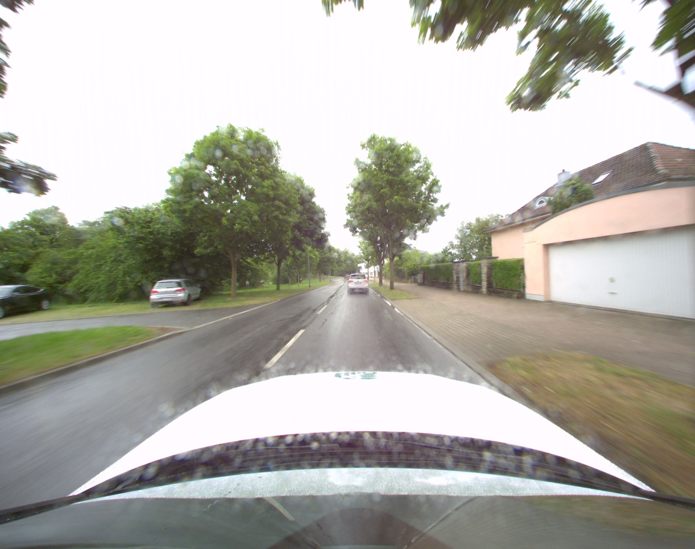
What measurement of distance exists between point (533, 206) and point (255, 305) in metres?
22.2

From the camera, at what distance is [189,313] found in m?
11.7

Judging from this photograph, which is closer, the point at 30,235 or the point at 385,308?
the point at 385,308

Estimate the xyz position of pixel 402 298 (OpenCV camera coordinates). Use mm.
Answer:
(2861, 1455, 14927)

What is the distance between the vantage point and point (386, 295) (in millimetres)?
16988

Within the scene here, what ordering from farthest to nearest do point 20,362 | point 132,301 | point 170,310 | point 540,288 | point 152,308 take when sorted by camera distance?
point 132,301
point 152,308
point 170,310
point 540,288
point 20,362

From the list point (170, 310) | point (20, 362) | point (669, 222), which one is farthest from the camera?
point (170, 310)

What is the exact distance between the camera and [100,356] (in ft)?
15.9

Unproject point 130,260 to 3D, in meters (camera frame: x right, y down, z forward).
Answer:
(-14.26, -0.82, 16.76)

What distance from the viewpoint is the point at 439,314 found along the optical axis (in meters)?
9.09

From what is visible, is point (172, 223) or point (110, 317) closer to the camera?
point (110, 317)

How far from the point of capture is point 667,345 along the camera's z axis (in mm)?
4388

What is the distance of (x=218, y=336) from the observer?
6.61 meters

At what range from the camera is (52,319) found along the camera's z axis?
11.8 metres

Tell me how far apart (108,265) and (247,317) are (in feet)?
45.5

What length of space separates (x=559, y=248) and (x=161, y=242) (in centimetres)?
2093

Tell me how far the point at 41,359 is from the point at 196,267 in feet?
52.3

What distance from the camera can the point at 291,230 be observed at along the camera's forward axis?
24.1 m

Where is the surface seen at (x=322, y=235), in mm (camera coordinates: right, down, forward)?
(-3086, -3839, 27112)

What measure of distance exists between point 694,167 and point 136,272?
2217 cm

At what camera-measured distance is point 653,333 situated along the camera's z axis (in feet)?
16.8

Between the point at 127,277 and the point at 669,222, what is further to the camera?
the point at 127,277

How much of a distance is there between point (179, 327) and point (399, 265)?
32175 mm
